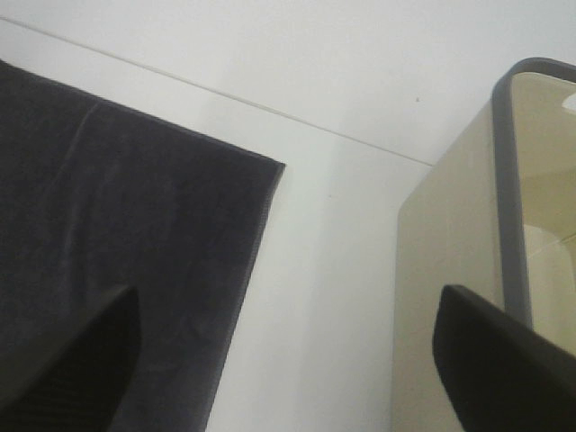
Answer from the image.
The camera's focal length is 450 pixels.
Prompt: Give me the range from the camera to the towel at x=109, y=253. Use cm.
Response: 40.6 cm

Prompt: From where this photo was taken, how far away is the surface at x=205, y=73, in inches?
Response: 20.5 in

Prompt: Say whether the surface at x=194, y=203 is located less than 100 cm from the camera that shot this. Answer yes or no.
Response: Yes

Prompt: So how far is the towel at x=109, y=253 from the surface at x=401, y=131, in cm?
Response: 35.2 cm

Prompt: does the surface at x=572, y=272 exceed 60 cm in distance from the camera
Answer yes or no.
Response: No

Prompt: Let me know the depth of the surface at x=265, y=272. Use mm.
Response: 430 mm

